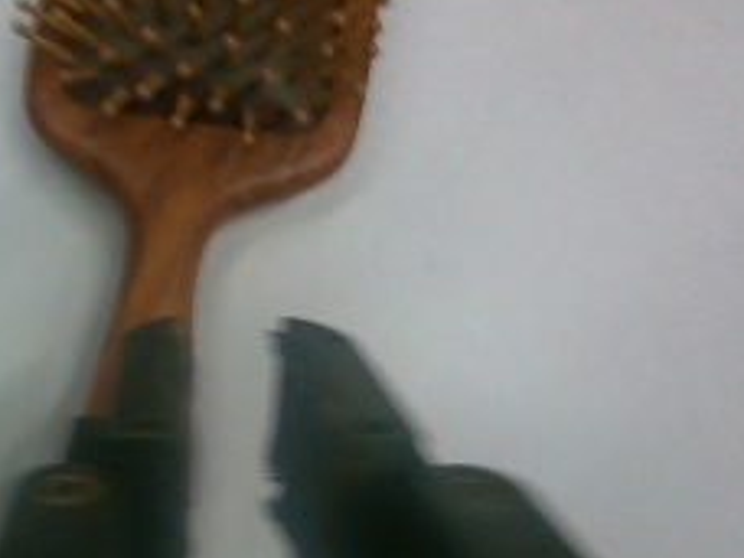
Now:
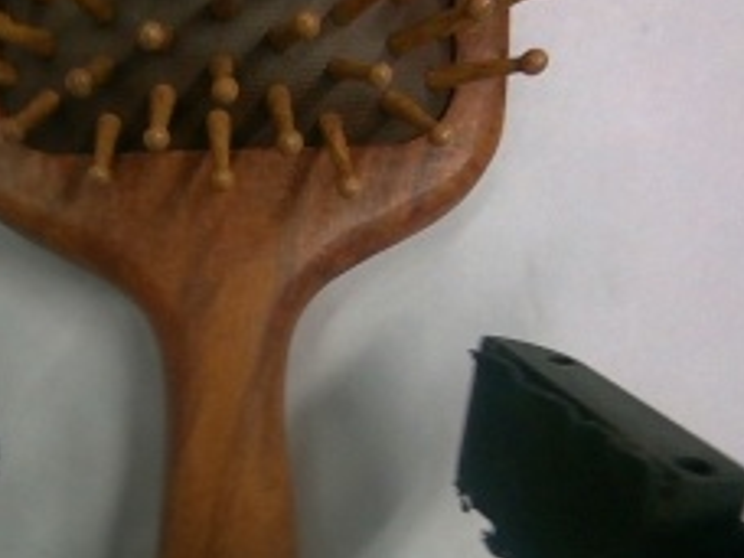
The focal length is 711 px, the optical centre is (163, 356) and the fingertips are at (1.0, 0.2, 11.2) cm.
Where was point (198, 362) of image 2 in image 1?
[148, 240]
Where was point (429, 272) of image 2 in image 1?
[311, 234]
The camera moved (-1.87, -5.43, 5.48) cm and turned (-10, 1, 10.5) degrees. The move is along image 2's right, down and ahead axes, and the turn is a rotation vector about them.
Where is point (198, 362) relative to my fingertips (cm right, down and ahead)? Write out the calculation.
Same point in image 1: (148, 240)
Lens distortion: small
With the camera's turn undone = (148, 240) rotated by (10, -1, -10.5) degrees = (101, 114)
Parallax in y = 114 - 362 = -248 px
Pixels from centre = 114 - 356 = -242 px
Depth = (focal length · move down - pixels from centre · move ahead) / parallax = (711 · (-5.43) - (-242) · 5.48) / (-248) = (-3860.73 - (-1326.16)) / (-248) = -2534.57 / (-248) = 10.2 cm
Right of the camera = (x - centre x) · depth / focal length = (198 - 163) · 10.2 / 711 = 0.5 cm
Down from the camera = (y - centre y) · depth / focal length = (362 - 356) · 10.2 / 711 = 0.1 cm
Offset = (right, down, depth) - fingertips = (0.5, 0.1, 10.2) - (1.0, 0.2, 11.2) = (-0.5, -0.1, -1.0) cm
Between the fingers? yes
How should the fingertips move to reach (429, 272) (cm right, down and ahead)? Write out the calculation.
Same point in image 1: (311, 234)
Lens distortion: small
With the camera's turn undone = (311, 234) rotated by (10, -1, -10.5) degrees = (268, 77)
Parallax in y = 77 - 272 = -195 px
Pixels from centre = 77 - 356 = -279 px
Depth = (focal length · move down - pixels from centre · move ahead) / parallax = (711 · (-5.43) - (-279) · 5.48) / (-195) = (-3860.73 - (-1528.92)) / (-195) = -2331.81 / (-195) = 12.0 cm
Right of the camera = (x - centre x) · depth / focal length = (429 - 163) · 12.0 / 711 = 4.5 cm
Down from the camera = (y - centre y) · depth / focal length = (272 - 356) · 12.0 / 711 = -1.4 cm
Offset = (right, down, depth) - fingertips = (4.5, -1.4, 12.0) - (1.0, 0.2, 11.2) = (3.5, -1.6, 0.8) cm
Between the fingers? maybe
